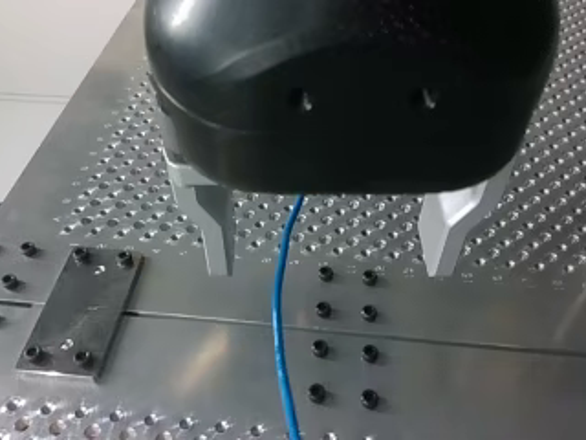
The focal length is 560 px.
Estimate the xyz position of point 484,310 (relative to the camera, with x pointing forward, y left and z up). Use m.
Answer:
(0.364, -0.125, -0.059)

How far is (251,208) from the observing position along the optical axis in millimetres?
432

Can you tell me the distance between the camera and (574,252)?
40.2 centimetres

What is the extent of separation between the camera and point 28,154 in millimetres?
1573

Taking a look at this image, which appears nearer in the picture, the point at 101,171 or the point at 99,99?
the point at 101,171

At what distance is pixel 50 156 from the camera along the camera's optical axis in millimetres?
475

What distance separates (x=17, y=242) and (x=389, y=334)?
0.895 ft

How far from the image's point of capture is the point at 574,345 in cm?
34.6

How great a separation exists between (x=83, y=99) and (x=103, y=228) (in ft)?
0.592

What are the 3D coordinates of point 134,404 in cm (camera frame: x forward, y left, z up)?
(31.6, 9.1, -10.6)

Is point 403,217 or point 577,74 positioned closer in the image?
point 403,217

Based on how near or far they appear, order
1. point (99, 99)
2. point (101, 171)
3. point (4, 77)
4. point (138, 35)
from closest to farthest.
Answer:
point (101, 171) → point (99, 99) → point (138, 35) → point (4, 77)

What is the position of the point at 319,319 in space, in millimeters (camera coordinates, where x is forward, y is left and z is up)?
(358, -17, -65)

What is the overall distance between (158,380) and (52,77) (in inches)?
61.79

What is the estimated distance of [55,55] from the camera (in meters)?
1.612

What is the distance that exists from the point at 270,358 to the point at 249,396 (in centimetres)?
2.7

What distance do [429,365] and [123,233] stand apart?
236 mm

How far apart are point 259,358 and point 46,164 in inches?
10.34

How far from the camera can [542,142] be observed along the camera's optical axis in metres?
0.492

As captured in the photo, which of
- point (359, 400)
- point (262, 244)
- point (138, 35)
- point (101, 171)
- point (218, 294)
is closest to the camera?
point (359, 400)

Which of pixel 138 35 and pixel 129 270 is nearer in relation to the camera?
pixel 129 270

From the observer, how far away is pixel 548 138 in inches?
19.55

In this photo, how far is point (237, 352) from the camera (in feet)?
1.117
